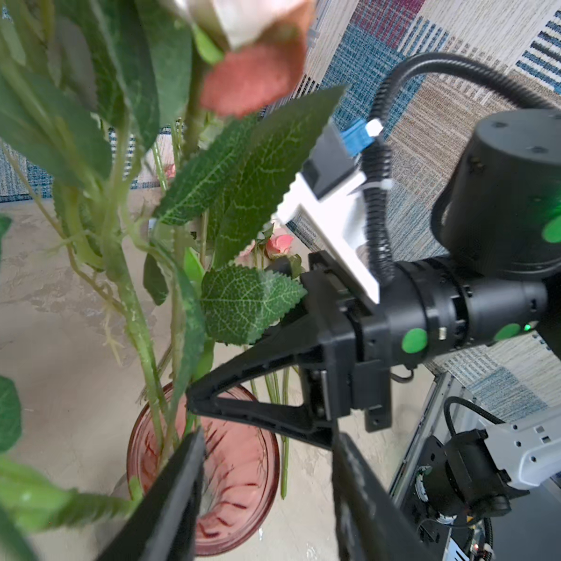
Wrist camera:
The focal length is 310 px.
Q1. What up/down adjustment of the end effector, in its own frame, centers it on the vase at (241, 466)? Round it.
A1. down 13 centimetres

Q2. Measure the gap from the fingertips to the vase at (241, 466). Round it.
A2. about 16 centimetres

